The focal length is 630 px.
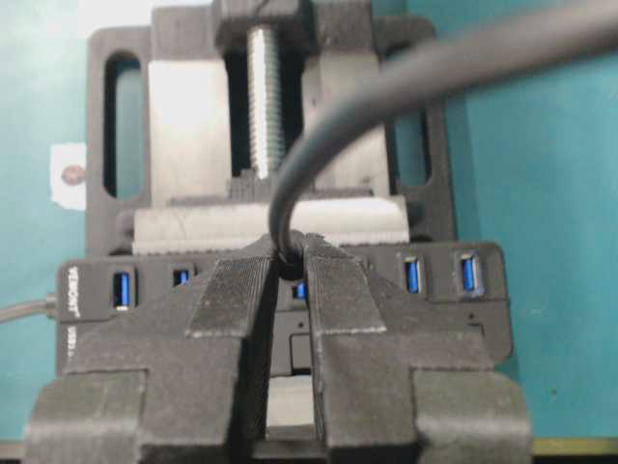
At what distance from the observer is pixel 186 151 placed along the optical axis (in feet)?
0.849

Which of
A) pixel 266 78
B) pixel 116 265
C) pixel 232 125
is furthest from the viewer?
pixel 232 125

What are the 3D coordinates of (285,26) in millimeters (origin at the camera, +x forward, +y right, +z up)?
(255, -8, 87)

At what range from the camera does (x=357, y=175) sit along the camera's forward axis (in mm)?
261

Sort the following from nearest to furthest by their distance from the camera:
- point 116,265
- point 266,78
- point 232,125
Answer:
point 116,265 < point 266,78 < point 232,125

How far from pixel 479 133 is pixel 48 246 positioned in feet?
0.675

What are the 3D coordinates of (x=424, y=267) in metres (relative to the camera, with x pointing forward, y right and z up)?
(0.229, 0.044, -0.010)

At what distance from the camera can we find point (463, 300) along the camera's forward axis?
228 millimetres

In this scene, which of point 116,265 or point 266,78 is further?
point 266,78

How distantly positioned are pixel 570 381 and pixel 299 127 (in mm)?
167

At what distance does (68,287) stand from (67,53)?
0.432ft

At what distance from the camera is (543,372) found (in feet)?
0.919

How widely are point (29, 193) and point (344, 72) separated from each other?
15.1 cm

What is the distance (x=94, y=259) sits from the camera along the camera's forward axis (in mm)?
224

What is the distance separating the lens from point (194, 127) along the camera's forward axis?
0.261 m

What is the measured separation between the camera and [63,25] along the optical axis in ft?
0.975

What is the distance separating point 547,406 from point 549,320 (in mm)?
38

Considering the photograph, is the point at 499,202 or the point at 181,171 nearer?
the point at 181,171

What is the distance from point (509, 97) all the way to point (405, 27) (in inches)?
2.39

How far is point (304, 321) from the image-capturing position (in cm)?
22.3

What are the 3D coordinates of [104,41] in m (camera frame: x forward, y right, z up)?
(0.288, -0.092, 0.091)

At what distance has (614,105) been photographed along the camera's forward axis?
0.304 meters

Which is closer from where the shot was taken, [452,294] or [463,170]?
[452,294]
